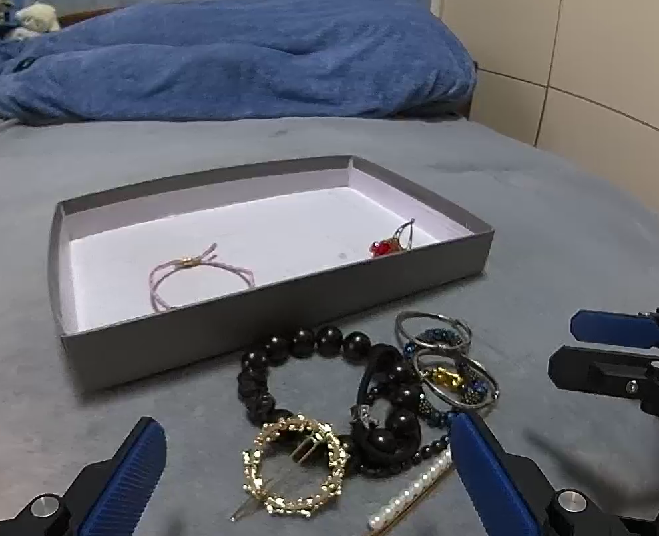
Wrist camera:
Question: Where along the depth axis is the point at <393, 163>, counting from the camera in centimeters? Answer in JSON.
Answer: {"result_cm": 57.3}

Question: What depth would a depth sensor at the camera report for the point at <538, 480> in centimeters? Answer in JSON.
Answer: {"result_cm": 7.4}

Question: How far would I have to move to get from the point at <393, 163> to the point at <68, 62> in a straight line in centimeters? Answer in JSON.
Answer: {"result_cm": 80.3}

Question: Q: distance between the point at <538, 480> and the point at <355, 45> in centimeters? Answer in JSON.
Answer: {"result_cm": 110.9}

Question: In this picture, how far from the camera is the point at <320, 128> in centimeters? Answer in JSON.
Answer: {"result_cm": 75.0}

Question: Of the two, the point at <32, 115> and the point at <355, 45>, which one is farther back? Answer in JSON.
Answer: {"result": "point at <355, 45>"}

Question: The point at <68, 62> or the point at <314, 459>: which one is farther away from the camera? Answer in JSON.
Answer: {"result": "point at <68, 62>"}

